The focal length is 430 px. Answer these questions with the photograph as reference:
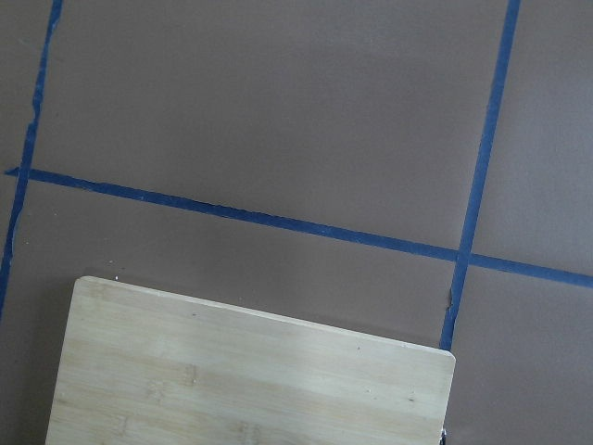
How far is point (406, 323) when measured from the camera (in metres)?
0.371

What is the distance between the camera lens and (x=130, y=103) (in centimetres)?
38.6

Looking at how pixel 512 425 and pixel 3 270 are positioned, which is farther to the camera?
pixel 3 270

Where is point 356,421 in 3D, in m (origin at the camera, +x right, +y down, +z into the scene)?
(0.049, 0.168, 0.358)

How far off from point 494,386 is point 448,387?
0.045 m

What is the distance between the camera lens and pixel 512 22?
1.209 ft

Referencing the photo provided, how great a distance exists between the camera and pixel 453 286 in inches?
14.54

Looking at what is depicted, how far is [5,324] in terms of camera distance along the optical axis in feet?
1.284

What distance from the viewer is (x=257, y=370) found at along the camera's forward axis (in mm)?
363

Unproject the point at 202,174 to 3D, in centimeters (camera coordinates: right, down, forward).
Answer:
(-8.5, -4.1, 38.2)

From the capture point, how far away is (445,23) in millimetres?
371

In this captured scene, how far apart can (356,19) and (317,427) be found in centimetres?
35.3

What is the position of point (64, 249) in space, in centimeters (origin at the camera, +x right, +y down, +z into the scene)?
(-21.2, 2.6, 38.8)

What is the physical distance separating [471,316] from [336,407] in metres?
0.138

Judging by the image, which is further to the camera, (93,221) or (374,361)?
(93,221)

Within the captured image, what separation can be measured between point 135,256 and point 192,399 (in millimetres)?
134

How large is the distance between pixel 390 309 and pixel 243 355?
132mm

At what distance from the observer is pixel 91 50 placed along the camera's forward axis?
0.388 meters

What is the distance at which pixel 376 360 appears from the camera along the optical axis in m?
0.359

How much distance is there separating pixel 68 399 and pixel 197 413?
0.381ft
